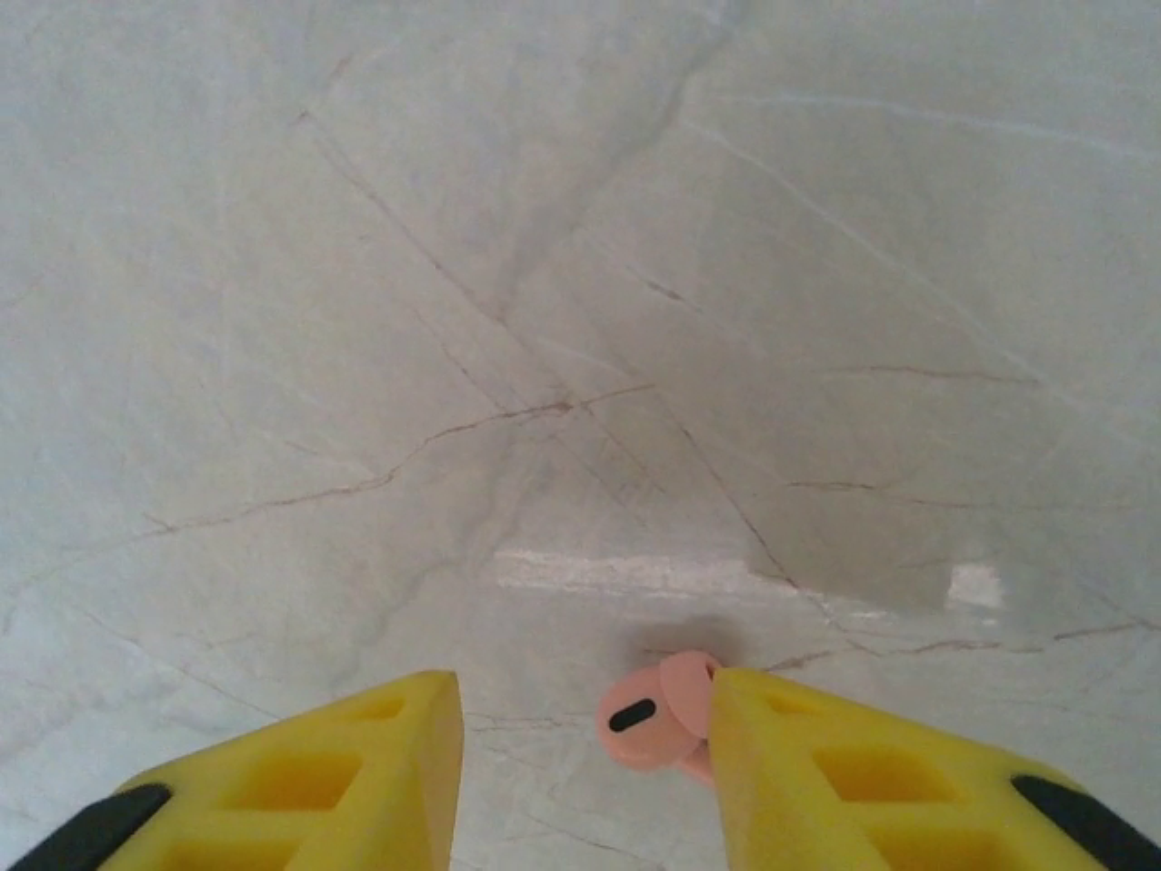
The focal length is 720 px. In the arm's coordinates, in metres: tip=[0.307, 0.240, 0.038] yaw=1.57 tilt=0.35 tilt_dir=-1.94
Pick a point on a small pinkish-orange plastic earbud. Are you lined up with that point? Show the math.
Small pinkish-orange plastic earbud: pixel (655, 715)
Spot straight below the gripper: (635, 599)
Error right in the picture ≈ 0.006 m
Error up in the picture ≈ -0.014 m
Picture right, in the arm's axes = (cos(yaw), sin(yaw)) = (cos(1.57), sin(1.57)) = (0.001, 1.000)
Picture up, in the arm's axes = (-sin(yaw), cos(yaw)) = (-1.000, 0.001)
Move = error right * picture right + error up * picture up = 0.006 * (0.001, 1.000) + (-0.014) * (-1.000, 0.001) = (0.014, 0.006) m
Goal = tip + move = (0.307, 0.240) + (0.014, 0.006) = (0.321, 0.246) m
Distance to move = sqrt(0.014^2 + 0.006^2) = 0.015 m
Lined up (within 0.02 m)? 0.015 < 0.02, so yes
